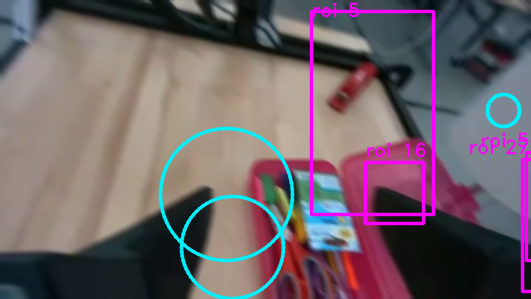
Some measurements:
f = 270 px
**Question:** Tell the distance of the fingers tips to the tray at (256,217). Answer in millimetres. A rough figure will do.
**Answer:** ~263 mm

